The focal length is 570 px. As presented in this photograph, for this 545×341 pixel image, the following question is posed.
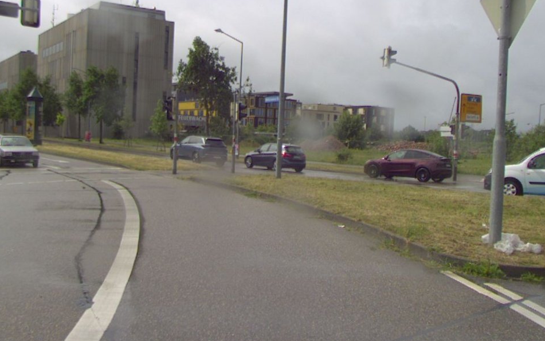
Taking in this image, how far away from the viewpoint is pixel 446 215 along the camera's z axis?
10.8 meters

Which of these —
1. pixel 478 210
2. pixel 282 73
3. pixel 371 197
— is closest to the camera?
pixel 478 210

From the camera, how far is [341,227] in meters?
10.1

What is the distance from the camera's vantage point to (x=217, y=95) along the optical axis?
162ft

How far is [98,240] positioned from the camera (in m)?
8.32

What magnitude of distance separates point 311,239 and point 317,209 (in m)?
3.44

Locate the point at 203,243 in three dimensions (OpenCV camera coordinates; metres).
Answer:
(-1.01, 1.02, 8.26)

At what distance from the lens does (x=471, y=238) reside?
838cm

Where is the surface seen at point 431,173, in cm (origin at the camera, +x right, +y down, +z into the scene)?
(794, 15, 2931)

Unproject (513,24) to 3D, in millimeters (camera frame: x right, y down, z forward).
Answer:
(3239, -1896, 7904)

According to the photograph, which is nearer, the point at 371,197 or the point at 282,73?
the point at 371,197

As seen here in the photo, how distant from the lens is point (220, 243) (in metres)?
8.27

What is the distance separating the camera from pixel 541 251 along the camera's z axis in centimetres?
757

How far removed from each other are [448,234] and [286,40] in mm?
13107

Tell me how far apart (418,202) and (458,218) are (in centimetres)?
279

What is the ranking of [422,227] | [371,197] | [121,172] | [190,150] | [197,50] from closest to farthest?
[422,227] → [371,197] → [121,172] → [190,150] → [197,50]

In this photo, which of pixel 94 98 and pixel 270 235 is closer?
pixel 270 235

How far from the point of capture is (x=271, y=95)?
69.4 ft

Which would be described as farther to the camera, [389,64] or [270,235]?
[389,64]

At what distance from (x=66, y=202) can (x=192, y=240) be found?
19.1ft

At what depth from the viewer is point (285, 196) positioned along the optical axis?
13967mm

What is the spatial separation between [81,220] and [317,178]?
10342 mm

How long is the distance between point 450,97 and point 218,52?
23042 mm
